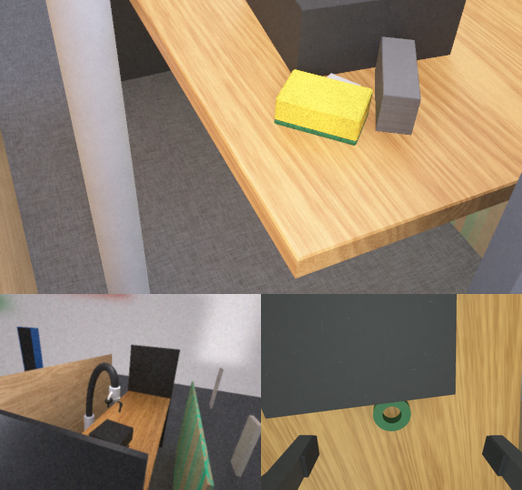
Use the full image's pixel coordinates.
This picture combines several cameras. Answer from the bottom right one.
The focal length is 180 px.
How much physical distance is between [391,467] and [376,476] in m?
0.037

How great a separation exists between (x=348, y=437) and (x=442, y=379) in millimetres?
217

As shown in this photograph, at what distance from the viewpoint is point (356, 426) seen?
13.20 inches

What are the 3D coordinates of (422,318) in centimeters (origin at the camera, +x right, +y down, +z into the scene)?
(3.0, -7.1, 17.9)

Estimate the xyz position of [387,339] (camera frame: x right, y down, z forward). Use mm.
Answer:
(-4, -52, 185)

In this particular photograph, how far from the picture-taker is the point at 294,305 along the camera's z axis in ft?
0.559

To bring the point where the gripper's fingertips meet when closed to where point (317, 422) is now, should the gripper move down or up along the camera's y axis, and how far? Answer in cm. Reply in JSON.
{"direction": "down", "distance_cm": 2.5}

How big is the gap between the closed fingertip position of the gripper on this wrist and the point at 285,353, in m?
0.156

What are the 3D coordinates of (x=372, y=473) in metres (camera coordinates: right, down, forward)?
(-0.039, 0.166, 0.378)

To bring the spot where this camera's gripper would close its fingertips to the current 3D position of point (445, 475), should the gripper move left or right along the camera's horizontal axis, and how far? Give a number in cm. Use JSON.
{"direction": "right", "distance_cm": 10.7}

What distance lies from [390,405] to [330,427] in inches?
4.73

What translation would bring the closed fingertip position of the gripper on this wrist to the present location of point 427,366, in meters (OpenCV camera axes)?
(0.033, -0.056, 0.096)

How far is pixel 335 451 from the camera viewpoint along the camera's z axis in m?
0.353

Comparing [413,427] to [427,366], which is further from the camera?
[413,427]

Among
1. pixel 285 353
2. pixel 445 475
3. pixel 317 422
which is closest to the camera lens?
pixel 285 353

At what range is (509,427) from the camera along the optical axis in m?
0.350

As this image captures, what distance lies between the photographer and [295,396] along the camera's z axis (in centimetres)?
20.4

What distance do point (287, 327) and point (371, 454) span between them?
266 mm

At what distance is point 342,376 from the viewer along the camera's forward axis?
19.8 cm

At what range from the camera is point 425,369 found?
0.652ft

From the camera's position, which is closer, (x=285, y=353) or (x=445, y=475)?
(x=285, y=353)

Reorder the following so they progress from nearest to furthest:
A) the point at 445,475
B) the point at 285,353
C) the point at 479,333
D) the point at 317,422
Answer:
the point at 285,353, the point at 479,333, the point at 317,422, the point at 445,475

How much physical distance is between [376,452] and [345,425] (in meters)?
0.083

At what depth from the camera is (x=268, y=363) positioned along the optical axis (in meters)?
0.189

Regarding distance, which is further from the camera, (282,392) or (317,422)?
(317,422)

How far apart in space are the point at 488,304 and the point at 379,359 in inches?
7.70

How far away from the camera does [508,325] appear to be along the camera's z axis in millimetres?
281
